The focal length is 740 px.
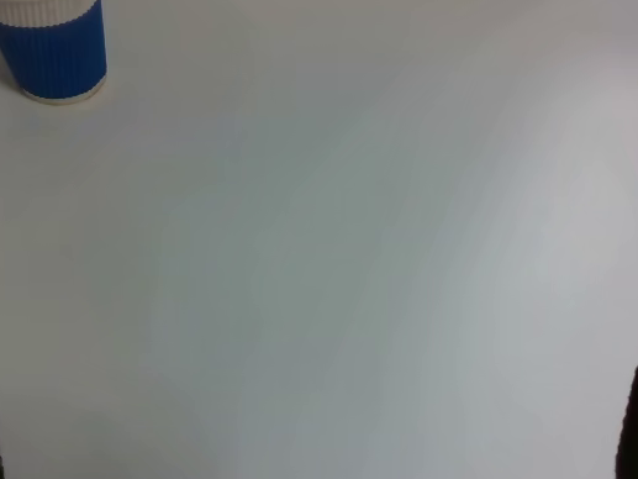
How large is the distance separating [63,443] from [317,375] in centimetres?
12.7

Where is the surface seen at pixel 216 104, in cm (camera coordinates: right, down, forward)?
(-6.9, -9.1, 50.0)

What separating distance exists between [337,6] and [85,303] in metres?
0.314

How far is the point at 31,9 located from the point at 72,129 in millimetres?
91

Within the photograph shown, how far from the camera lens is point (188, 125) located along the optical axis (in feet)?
1.591

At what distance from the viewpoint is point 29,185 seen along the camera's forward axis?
440 mm

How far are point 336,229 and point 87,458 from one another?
18.8 cm

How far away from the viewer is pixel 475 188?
0.472 m

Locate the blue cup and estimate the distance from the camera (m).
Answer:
(38, 27), 0.413 m

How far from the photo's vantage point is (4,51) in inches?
17.57

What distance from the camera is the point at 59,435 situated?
1.139 feet

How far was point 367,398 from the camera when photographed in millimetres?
373

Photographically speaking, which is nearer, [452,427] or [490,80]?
[452,427]

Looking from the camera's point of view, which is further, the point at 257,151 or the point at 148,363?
the point at 257,151

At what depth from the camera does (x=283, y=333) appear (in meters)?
0.392

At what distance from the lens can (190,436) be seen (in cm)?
35.2

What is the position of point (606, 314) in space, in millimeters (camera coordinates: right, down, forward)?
(159, 42, 420)

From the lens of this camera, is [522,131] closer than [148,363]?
No
